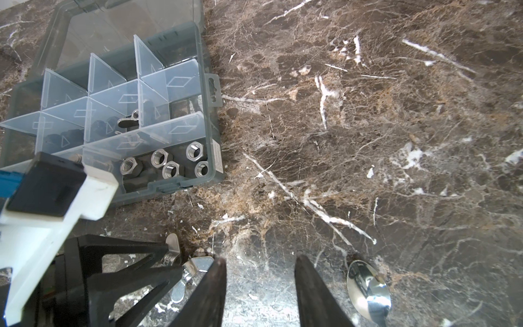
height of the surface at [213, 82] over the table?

42 millimetres

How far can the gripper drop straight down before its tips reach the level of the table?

119 millimetres

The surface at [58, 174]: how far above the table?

134 millimetres

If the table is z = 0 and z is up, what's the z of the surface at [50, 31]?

15 millimetres

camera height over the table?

220 millimetres

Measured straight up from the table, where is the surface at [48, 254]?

122 millimetres

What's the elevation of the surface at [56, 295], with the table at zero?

109 millimetres

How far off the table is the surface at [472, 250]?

0 millimetres

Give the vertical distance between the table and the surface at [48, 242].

124 millimetres

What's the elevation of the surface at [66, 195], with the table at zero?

127 millimetres

